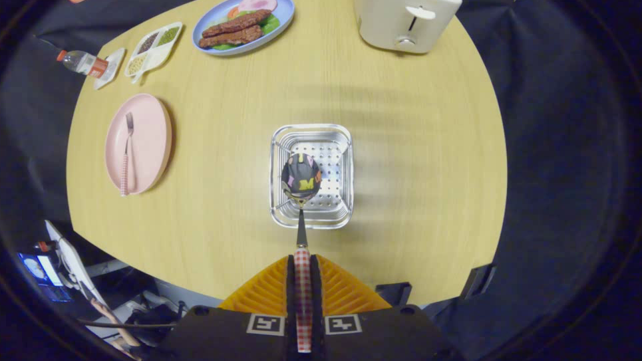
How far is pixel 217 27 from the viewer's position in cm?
24.4

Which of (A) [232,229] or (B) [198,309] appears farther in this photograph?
(A) [232,229]

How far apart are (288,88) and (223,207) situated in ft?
0.745

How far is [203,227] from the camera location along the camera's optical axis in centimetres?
29.8

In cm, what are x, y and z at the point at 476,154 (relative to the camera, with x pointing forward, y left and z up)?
(28.2, -25.7, 4.2)

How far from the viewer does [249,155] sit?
11.60 inches

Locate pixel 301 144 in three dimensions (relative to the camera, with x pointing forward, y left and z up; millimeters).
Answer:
(284, 27, 55)

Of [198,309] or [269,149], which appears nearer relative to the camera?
[198,309]

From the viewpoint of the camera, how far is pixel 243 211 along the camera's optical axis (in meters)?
0.296

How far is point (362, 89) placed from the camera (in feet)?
0.937

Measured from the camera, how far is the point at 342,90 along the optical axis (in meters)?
0.287

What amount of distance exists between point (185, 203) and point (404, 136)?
360 mm

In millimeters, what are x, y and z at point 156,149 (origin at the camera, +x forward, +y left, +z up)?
(290, 286, 56)

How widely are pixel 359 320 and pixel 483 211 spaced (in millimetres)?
337

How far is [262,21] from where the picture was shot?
10.32 inches

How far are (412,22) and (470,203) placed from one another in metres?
0.315

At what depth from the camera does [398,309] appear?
0.071 meters

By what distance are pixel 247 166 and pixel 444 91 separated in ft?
1.125

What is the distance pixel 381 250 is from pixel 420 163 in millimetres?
153

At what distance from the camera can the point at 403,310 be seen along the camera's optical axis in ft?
0.232

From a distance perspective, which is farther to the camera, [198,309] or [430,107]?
[430,107]
